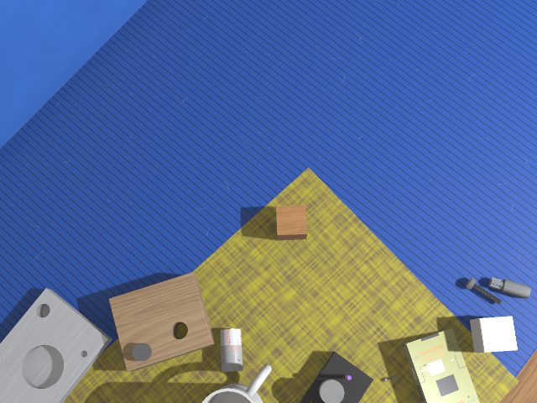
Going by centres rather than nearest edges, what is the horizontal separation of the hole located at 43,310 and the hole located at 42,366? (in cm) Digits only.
6.8

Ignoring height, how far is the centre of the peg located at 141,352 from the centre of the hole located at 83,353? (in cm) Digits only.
7.7

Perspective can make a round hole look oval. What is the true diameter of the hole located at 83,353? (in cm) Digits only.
0.8

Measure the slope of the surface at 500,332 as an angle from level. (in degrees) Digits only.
0

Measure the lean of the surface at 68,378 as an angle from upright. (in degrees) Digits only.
90

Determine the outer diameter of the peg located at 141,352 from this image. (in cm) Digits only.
2.1

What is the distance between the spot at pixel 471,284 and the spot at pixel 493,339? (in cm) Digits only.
7.4

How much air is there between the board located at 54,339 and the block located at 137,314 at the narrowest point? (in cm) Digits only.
1.7

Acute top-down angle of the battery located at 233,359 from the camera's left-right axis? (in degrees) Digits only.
87

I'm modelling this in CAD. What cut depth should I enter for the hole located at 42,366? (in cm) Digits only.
1.3

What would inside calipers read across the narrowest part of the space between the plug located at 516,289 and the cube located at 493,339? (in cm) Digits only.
3.1

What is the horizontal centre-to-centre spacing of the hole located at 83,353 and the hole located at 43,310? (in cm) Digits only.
7.6

